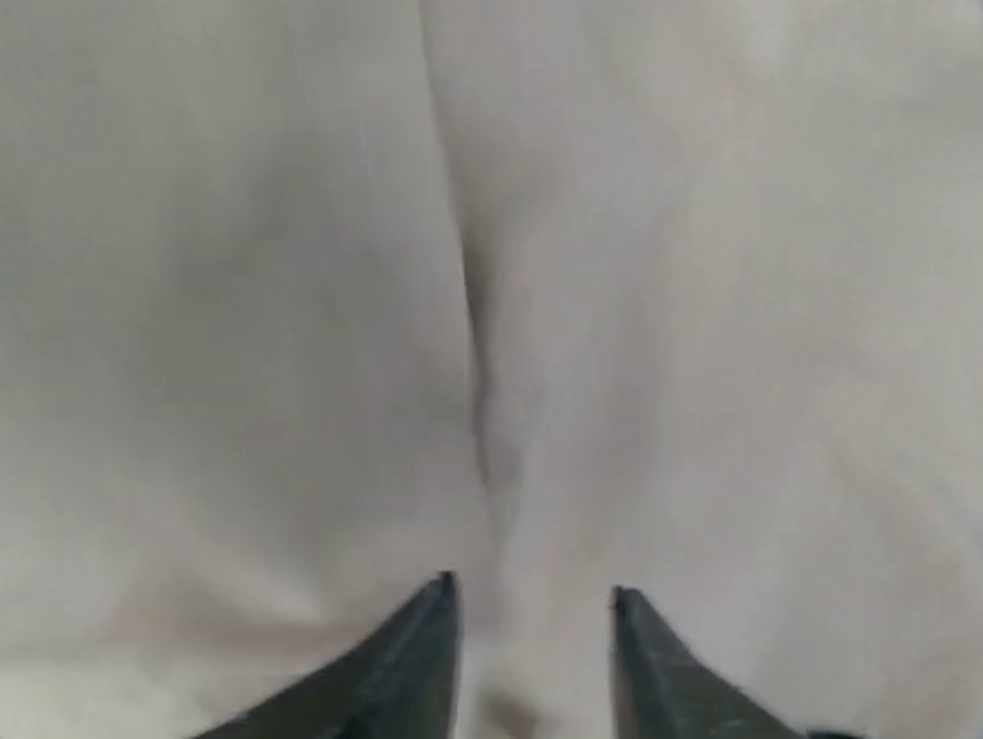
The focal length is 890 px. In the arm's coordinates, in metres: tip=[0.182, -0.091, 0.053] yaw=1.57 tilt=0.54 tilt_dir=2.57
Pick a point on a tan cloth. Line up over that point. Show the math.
Tan cloth: pixel (796, 243)
Spot straight below the gripper: (473, 487)
Error right in the image ≈ 0.073 m
Error up in the image ≈ 0.049 m
Image right, in the arm's axes = (cos(yaw), sin(yaw)) = (cos(1.57), sin(1.57)) = (0.001, 1.000)
Image up, in the arm's axes = (-sin(yaw), cos(yaw)) = (-1.000, 0.001)
Move = error right × image right + error up × image up = 0.073 × (0.001, 1.000) + 0.049 × (-1.000, 0.001) = (-0.049, 0.073) m
Target = tip + move = (0.182, -0.091) + (-0.049, 0.073) = (0.133, -0.018) m
Length of the move = √((-0.049)² + 0.073²) = 0.088 m
Already lined up (within 0.02 m)? 0.088 ≥ 0.02, so no
